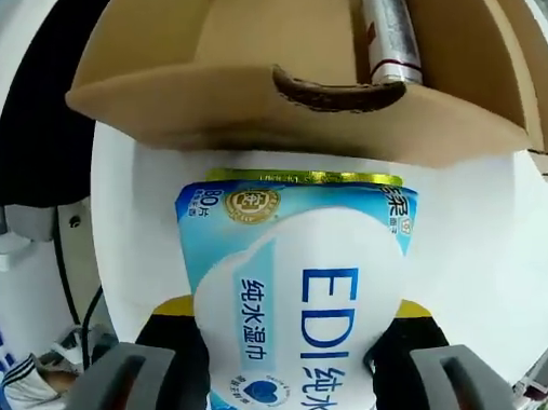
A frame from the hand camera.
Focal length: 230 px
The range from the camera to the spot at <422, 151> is 8.6 centimeters.
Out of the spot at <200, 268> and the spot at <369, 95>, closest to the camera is the spot at <369, 95>.
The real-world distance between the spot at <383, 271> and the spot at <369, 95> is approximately 5.2 centimeters.
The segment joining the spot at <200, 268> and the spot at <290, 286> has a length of 3.1 centimeters.
